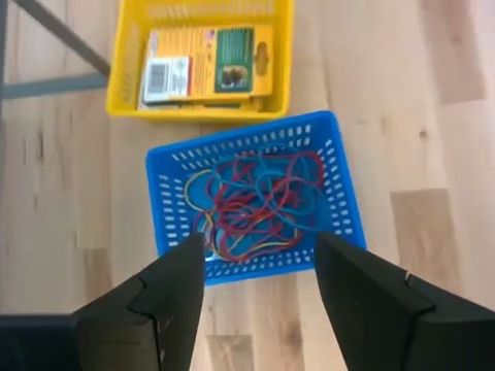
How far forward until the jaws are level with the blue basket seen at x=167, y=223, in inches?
The blue basket seen at x=167, y=223: 6.0 in.
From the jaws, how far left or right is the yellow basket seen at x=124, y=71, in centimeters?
Roughly 10.8 cm left.
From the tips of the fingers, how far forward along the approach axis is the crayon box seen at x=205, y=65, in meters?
0.221 m along the approach axis.
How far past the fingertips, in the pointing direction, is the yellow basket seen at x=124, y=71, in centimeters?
The yellow basket seen at x=124, y=71: 21.6 cm.
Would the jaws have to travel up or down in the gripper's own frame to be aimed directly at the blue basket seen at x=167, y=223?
It's down.
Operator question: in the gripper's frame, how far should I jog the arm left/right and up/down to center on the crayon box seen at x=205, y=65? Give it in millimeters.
You'd move 36 mm left and 57 mm up.
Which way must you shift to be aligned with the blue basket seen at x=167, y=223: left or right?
Left, that's it.
